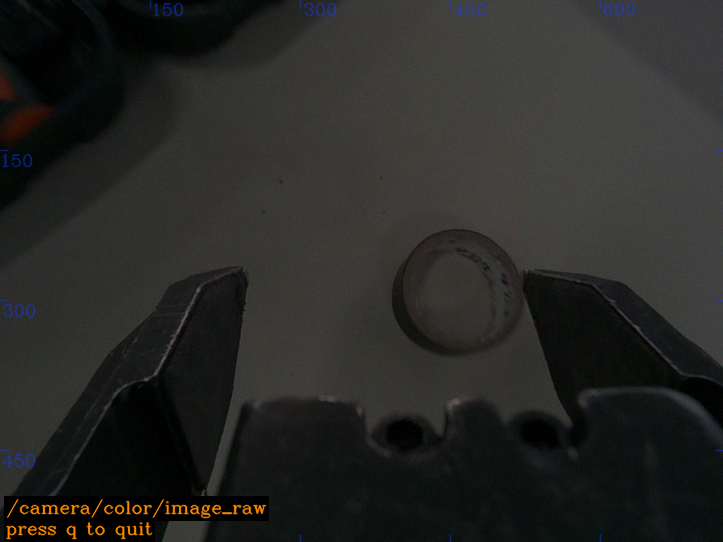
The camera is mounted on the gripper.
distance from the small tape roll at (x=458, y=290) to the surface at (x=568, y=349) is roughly 12.1 cm
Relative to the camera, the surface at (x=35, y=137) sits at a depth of 17.1 cm.
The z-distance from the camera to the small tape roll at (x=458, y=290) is 20.5 cm.
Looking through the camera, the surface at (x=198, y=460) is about 6.6 cm away.
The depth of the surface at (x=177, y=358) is 6.3 cm.
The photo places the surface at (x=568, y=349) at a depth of 8.4 cm.
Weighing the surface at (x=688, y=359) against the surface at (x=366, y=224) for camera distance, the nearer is the surface at (x=688, y=359).
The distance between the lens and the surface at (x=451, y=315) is 20.1 cm.
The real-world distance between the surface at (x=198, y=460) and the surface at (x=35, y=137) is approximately 16.5 cm.
